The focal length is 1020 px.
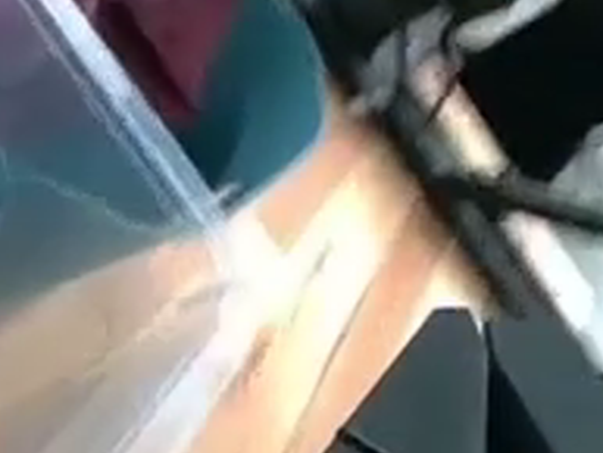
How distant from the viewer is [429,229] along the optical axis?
0.738m

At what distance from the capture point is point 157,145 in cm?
30.1

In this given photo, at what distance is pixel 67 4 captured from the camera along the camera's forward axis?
0.296 metres

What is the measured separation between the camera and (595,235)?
2.491ft

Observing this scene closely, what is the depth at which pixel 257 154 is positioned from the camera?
440mm

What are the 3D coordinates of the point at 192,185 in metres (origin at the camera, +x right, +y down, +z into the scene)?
(-0.031, -0.012, 0.306)

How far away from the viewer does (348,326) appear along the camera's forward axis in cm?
60.4

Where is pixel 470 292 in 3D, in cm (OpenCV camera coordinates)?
(12.7, 4.9, 74.7)

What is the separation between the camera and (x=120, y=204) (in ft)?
1.025

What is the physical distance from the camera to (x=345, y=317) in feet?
1.984

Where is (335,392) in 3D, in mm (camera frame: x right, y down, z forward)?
(21, 91, 566)

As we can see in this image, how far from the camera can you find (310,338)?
22.34 inches
